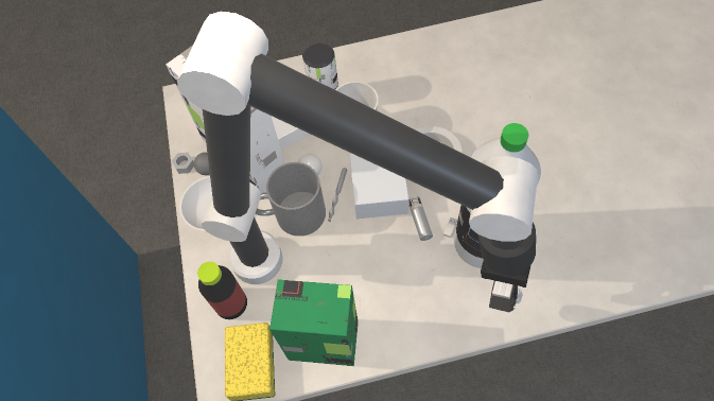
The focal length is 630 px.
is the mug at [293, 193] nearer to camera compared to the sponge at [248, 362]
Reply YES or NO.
NO.
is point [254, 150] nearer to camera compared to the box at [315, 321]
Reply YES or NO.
NO.
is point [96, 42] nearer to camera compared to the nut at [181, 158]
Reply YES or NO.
NO.
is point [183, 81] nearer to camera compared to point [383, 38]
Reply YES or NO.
YES.
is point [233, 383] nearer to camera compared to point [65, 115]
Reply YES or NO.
YES.
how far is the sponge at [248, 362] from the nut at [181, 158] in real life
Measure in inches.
15.4in.
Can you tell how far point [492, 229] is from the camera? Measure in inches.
25.4in.
